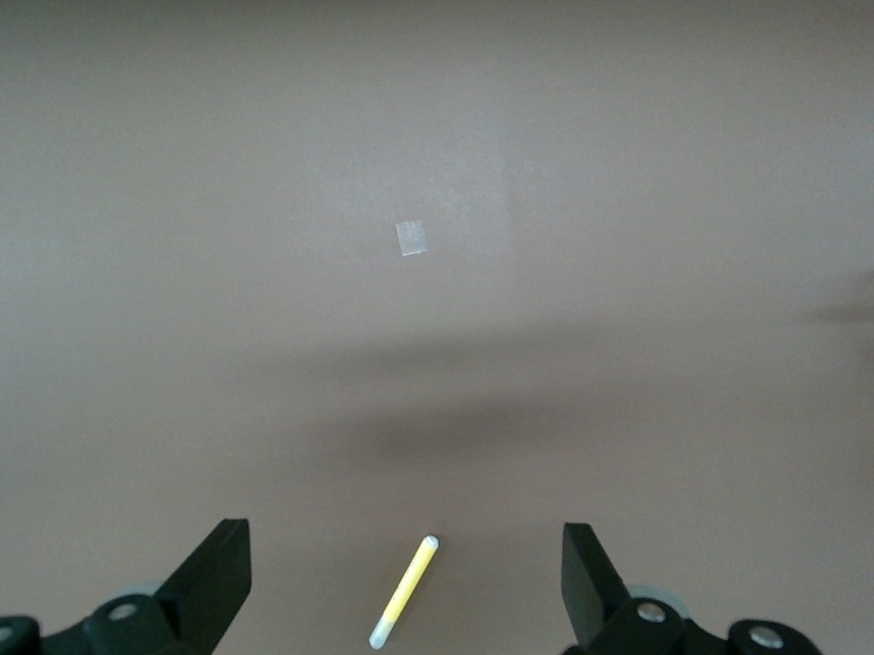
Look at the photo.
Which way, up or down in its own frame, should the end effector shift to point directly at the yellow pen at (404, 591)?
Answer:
down
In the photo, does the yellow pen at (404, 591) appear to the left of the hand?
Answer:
Yes.
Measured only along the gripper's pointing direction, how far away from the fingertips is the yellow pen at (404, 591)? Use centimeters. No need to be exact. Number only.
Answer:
35
